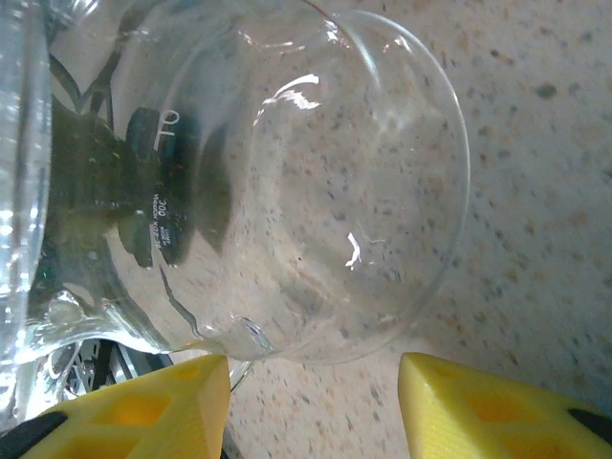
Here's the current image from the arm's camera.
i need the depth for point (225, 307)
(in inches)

Maybe 6.7 inches.

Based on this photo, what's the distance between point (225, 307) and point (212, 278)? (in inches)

It's about 0.6 inches.

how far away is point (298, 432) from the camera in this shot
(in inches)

5.7 inches.

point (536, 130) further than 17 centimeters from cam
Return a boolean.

False

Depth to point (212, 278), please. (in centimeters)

Depth: 17.6 centimeters.

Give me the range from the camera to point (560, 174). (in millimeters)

Roughly 84 millimeters.

